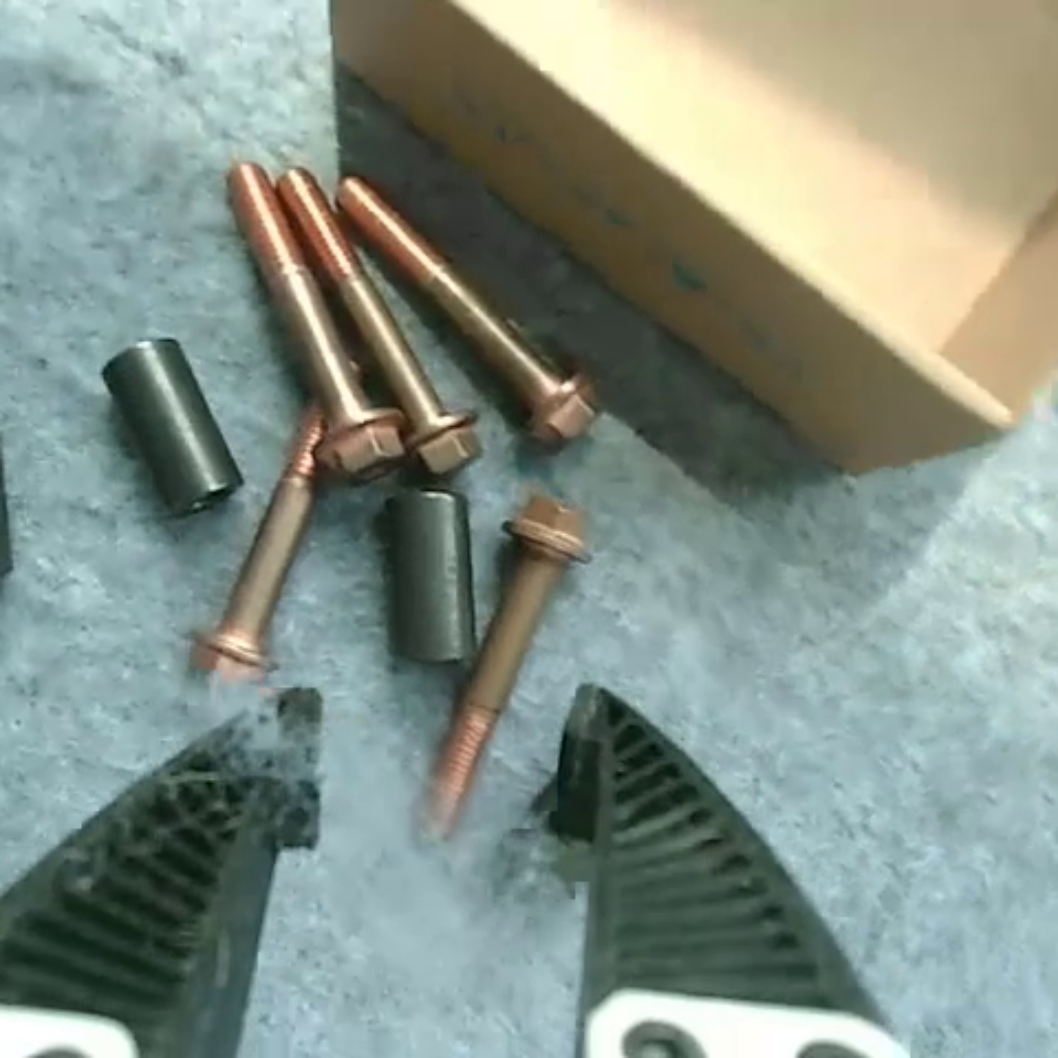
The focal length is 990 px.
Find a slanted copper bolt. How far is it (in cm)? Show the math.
Position in the image: (563, 402)
Edge pixels: (339, 184), (586, 430)
Apparent size = √((586 - 339)² + (430 - 184)²) = 349 px
Actual size ≈ 7.6 cm
Depth = focal length × actual size / apparent size = 990 × 7.6 / 349 = 21.6 cm
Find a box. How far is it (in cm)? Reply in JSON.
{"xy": [821, 188], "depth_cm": 22.9}
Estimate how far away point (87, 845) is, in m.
0.095
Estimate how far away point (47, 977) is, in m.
0.081
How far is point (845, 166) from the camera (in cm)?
23.0
